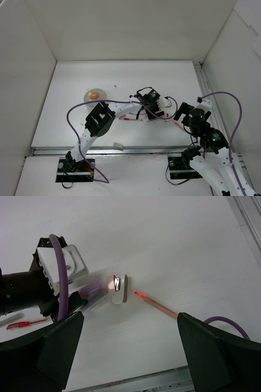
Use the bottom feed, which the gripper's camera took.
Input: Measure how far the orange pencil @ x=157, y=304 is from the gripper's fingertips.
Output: Looks like 0.181 meters.
